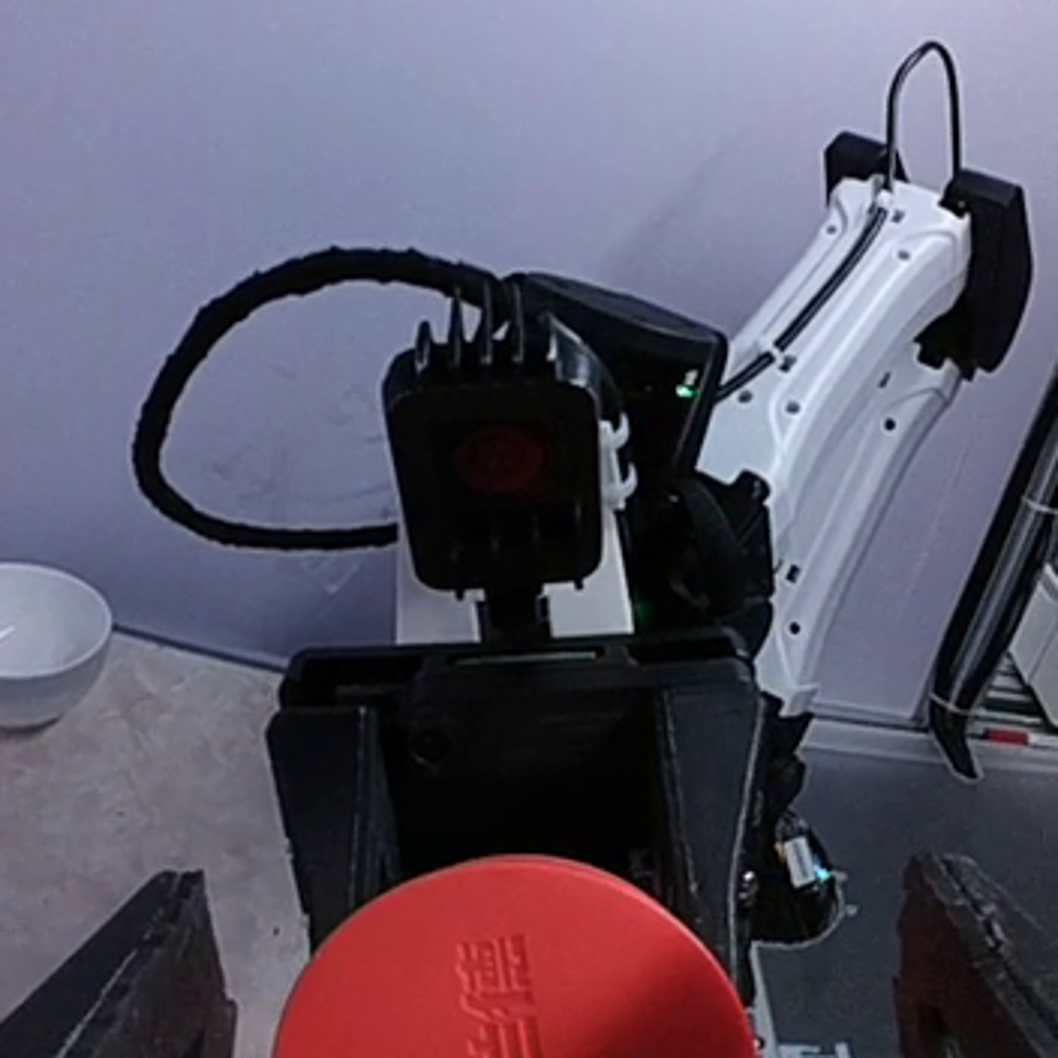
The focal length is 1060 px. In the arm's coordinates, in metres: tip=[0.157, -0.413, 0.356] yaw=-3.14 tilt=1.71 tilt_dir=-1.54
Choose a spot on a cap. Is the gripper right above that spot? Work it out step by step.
Cap: pixel (506, 984)
Where the gripper would land: (543, 977)
Error right in the image ≈ -0.003 m
Error up in the image ≈ 0.000 m
Image right, in the arm's axes = (cos(yaw), sin(yaw)) = (cos(-3.14), sin(-3.14)) = (-1.000, -0.002)
Image up, in the arm's axes = (-sin(yaw), cos(yaw)) = (0.002, -1.000)
Move = error right * image right + error up * image up = -0.003 * (-1.000, -0.002) + 0.000 * (0.002, -1.000) = (0.003, 0.000) m
New position = tip + move = (0.157, -0.413) + (0.003, 0.000) = (0.160, -0.413) m
Length of the move = sqrt(0.003^2 + 0.000^2) = 0.003 m
Lined up (within 0.02 m)? 0.003 < 0.02, so yes
